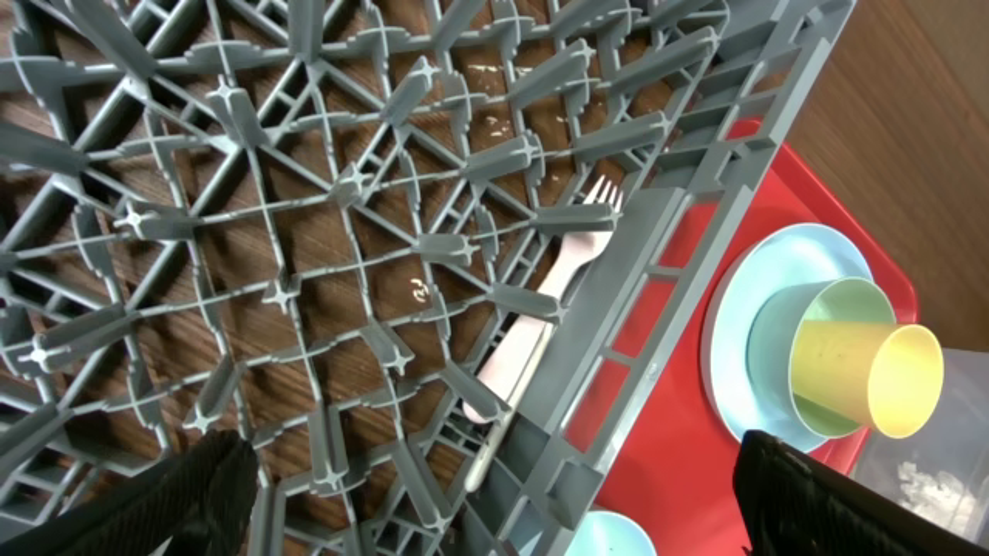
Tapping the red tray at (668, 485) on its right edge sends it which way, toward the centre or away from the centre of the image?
toward the centre
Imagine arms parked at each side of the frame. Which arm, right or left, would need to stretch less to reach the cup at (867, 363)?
right
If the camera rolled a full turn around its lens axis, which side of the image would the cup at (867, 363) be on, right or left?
right
